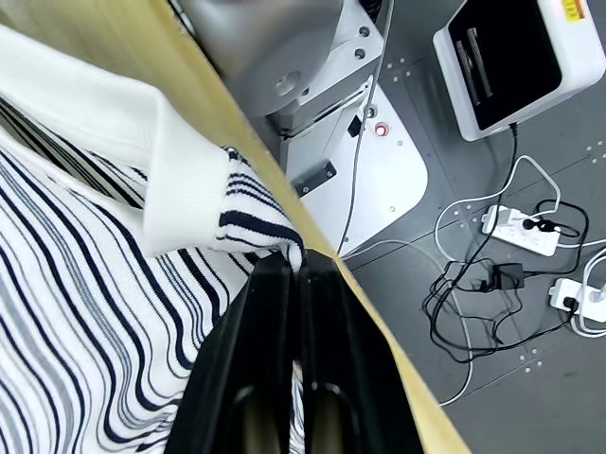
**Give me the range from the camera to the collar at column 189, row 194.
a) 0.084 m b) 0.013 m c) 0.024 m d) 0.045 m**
a

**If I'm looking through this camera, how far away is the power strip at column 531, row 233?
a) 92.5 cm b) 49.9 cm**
a

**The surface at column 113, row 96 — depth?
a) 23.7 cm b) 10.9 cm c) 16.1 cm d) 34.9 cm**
b

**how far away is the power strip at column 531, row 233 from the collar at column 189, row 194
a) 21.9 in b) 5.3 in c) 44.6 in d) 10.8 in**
c

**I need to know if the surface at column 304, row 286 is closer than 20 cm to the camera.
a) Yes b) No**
a

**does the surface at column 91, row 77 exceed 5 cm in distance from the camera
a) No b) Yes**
b

